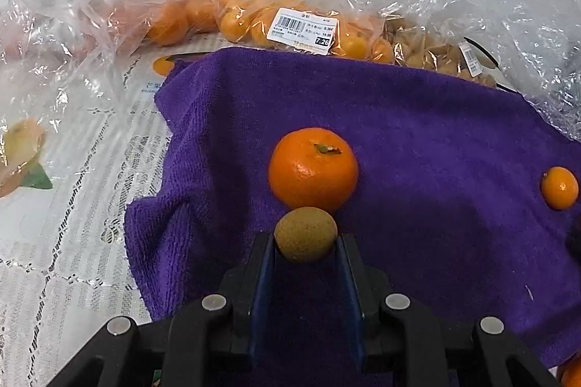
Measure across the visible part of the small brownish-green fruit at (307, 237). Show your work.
Actual size ≈ 2.1 cm
Edge pixels: (294, 210), (318, 259)
Size in the image = √((318 - 294)² + (259 - 210)²) = 55 px
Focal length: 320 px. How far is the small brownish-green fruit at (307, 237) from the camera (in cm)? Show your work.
Depth = focal length × actual size / size in the image = 320 × 2.1 / 55 = 12.2 cm
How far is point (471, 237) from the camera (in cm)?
16.3
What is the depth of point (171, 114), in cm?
18.5
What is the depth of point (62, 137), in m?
0.16
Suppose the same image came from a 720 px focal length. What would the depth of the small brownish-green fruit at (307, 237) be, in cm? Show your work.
Depth = focal length × actual size / size in the image = 720 × 2.1 / 55 = 27.5 cm
